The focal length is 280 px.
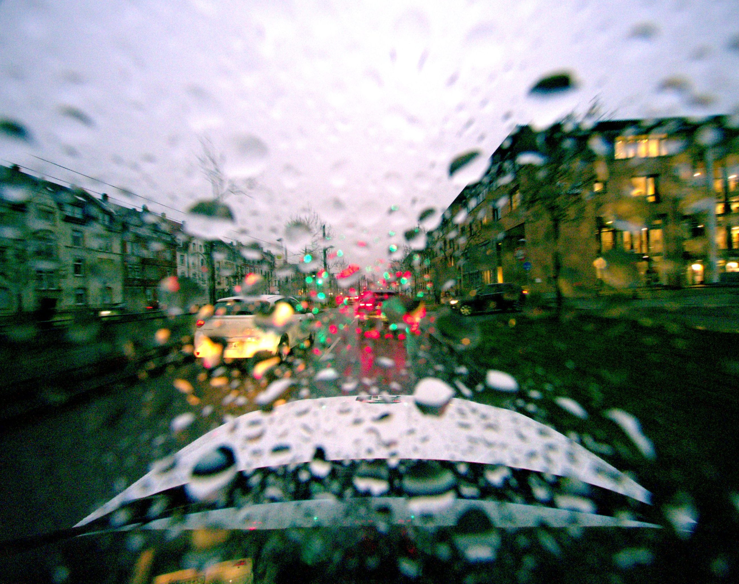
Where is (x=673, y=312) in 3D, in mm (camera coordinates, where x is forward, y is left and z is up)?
(9437, -10187, -746)

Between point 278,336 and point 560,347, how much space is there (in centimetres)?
600

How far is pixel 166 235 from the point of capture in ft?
163

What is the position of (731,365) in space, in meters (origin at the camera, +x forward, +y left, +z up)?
(4.00, -5.17, -1.07)

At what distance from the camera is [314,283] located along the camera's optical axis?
24715 millimetres

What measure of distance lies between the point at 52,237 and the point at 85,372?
42869 millimetres

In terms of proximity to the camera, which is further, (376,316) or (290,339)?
(376,316)

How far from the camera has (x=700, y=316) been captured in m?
8.53

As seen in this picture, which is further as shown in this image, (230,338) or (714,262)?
(714,262)

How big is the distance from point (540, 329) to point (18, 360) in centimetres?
1051

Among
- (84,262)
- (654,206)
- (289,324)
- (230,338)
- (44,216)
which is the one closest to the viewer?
(230,338)

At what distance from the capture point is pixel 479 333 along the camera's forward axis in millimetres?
7937

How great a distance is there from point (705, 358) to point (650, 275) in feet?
96.3

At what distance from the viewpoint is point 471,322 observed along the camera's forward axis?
11464 millimetres

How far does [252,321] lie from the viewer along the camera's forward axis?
16.4ft

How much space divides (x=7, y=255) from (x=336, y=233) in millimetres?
34423

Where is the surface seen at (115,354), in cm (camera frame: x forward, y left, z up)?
(521, 488, -120)

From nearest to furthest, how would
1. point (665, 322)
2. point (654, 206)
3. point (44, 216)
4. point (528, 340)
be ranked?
point (528, 340)
point (665, 322)
point (654, 206)
point (44, 216)

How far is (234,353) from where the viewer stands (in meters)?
4.87

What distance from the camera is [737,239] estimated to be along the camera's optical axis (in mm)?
12653

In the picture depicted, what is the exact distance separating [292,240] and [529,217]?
17724 mm

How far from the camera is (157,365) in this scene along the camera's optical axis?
4.78 metres

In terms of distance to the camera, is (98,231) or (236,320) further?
(98,231)
